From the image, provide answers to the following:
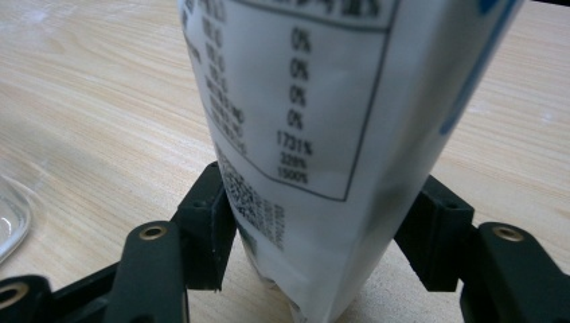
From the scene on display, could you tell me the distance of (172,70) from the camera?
0.23 metres

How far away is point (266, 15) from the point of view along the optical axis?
35mm

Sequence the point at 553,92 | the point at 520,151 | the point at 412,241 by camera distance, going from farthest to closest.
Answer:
the point at 553,92
the point at 520,151
the point at 412,241

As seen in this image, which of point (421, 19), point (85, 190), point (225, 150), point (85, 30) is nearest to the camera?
point (421, 19)

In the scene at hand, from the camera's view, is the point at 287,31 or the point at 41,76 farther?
the point at 41,76

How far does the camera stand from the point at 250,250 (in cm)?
8.1

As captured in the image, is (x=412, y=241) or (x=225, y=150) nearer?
(x=225, y=150)

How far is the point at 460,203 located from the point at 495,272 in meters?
0.02

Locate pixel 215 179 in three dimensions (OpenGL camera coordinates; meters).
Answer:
(-0.020, -0.005, -0.085)

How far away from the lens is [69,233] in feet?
0.43

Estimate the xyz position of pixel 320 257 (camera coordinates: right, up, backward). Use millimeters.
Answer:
(8, -21, -64)

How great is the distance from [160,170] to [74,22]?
23.3 cm

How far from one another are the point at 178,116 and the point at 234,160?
0.481 feet

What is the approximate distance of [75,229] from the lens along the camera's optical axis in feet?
0.44

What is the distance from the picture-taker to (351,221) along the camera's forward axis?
0.05 metres

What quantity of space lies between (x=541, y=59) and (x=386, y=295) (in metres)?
0.27

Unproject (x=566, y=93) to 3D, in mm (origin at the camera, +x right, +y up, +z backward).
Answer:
(210, 50, -216)

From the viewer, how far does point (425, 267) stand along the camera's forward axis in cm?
7.6

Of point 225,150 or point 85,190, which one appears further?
point 85,190

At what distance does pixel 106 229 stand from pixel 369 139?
0.445 feet

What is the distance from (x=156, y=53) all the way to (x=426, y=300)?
0.25 m

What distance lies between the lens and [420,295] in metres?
0.12

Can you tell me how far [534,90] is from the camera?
218mm
